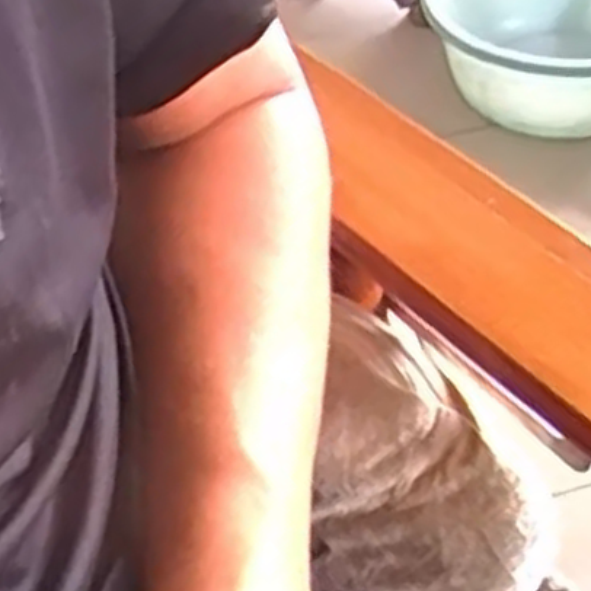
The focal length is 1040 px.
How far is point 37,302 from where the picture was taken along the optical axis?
0.23 metres

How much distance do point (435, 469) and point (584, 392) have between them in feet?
0.34

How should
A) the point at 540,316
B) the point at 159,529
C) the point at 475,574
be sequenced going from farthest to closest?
the point at 475,574
the point at 540,316
the point at 159,529

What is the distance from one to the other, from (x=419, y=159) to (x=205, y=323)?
0.17 m

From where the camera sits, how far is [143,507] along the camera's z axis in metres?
0.31

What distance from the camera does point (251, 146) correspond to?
1.202 feet

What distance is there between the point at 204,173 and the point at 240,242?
0.03 m

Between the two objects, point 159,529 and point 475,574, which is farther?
point 475,574

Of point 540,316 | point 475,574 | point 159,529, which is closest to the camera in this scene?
point 159,529

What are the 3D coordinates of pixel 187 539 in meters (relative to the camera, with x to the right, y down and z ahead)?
(-0.030, 0.068, 0.286)

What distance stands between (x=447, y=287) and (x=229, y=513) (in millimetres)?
151

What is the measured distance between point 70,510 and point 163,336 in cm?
8.2

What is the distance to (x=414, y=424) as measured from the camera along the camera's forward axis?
43.5cm

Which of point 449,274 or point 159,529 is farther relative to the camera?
point 449,274

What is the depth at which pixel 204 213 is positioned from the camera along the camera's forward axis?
13.95 inches

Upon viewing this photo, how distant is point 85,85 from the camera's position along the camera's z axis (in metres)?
0.26

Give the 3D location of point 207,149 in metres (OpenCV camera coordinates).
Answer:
(-0.029, -0.049, 0.364)

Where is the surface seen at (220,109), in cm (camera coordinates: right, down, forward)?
(-2.5, -6.2, 36.7)

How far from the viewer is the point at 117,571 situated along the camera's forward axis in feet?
0.95

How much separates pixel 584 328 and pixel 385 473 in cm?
11.3

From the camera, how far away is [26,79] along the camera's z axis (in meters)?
0.23

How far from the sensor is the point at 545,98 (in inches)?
53.31
